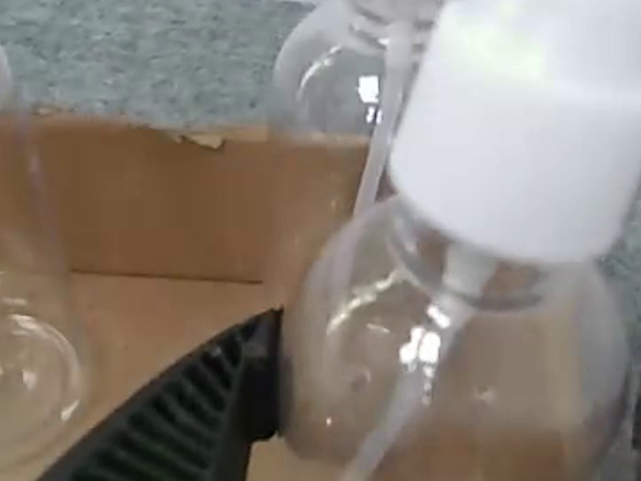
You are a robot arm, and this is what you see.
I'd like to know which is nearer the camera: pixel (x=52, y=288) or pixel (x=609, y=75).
pixel (x=609, y=75)
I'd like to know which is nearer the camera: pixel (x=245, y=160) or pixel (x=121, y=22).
pixel (x=245, y=160)
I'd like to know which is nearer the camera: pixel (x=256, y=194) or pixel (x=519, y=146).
pixel (x=519, y=146)
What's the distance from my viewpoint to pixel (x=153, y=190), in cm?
18.8
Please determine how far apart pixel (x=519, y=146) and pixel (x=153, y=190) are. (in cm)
13.1
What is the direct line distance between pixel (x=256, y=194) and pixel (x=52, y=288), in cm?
5.7
